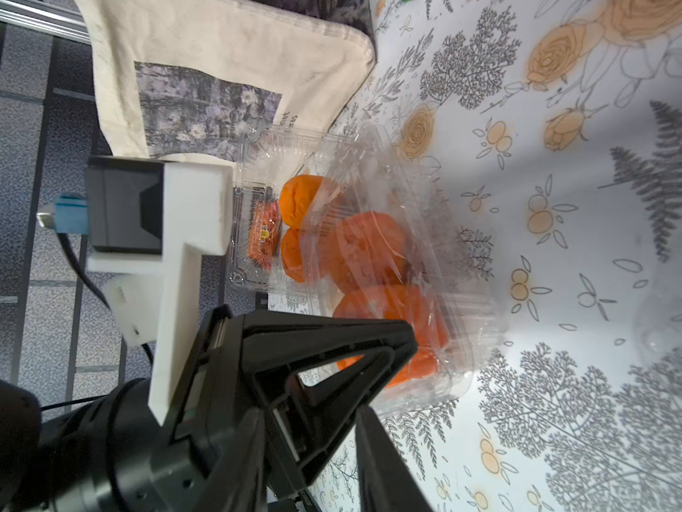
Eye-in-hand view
(1) Turning the image 90 degrees counterclockwise, in which half would the cloth bag at (206, 61) land, bottom or top?
Solution: bottom
(2) Is a right pan the correct fix for the cloth bag at (206, 61) being off-centre?
Solution: no
